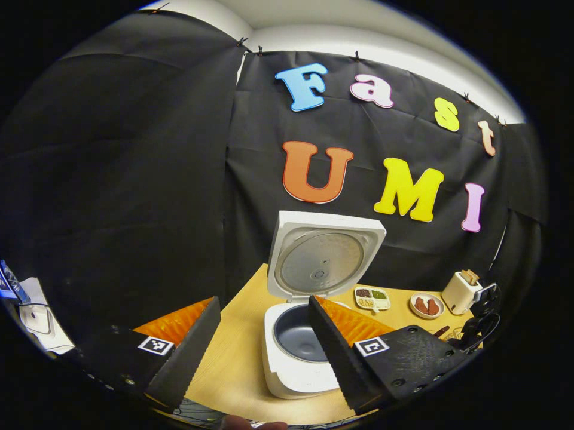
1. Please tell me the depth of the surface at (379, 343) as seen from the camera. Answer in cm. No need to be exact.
About 6 cm
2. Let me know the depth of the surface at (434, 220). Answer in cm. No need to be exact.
About 72 cm
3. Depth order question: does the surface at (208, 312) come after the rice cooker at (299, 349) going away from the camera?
No
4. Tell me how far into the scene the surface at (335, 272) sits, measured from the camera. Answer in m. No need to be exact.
About 0.39 m
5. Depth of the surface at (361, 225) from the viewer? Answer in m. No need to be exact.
About 0.33 m
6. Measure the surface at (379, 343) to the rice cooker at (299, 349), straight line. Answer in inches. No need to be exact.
About 16 in
